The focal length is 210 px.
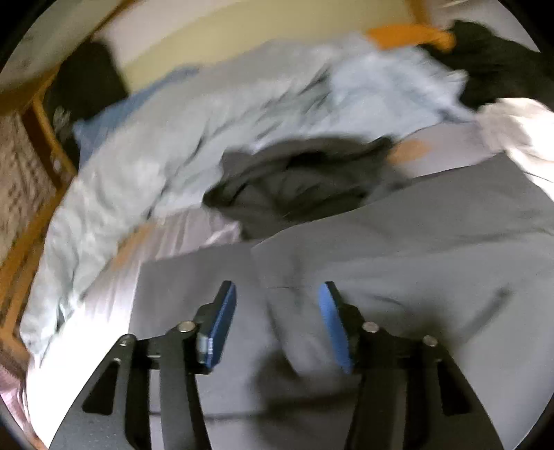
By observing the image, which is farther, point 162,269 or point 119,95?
point 119,95

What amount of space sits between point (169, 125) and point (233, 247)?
0.414 meters

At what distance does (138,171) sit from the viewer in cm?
42.8

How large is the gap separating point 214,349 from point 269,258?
12.6cm

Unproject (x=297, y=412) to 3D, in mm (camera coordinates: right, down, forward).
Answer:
(15, 123, 105)

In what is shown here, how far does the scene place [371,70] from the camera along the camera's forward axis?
36.3 centimetres

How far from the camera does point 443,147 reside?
0.281 meters

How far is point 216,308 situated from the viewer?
0.091 metres

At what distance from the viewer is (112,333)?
23.9cm

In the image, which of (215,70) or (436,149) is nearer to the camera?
(436,149)

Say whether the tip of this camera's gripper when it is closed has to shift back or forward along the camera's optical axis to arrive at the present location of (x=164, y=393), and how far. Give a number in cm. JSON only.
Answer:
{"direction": "back", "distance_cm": 8.8}

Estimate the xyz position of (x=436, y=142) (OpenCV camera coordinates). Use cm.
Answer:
(31.1, -17.2, 29.8)

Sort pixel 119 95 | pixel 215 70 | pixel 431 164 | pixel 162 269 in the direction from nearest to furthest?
pixel 162 269 → pixel 431 164 → pixel 215 70 → pixel 119 95

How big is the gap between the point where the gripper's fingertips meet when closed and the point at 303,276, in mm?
50

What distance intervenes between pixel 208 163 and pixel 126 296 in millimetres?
332

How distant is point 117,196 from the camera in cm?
42.8

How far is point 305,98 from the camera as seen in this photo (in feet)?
1.622

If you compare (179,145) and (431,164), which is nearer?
(431,164)

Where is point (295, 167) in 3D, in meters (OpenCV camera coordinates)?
(0.027, -0.087, 0.279)

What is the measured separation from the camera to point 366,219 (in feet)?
0.642

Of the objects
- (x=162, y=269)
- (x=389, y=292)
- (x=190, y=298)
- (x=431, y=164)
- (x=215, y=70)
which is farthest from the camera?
(x=215, y=70)

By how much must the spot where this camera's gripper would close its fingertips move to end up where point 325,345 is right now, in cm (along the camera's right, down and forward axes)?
(3.6, 4.6, 0.2)

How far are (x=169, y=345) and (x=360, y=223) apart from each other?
7.30 inches

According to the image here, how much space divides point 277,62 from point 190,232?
547 mm

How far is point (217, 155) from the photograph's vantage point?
17.83 inches

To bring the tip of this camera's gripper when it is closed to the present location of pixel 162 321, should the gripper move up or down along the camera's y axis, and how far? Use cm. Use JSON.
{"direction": "down", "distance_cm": 5.4}

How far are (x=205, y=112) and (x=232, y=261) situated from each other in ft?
1.334
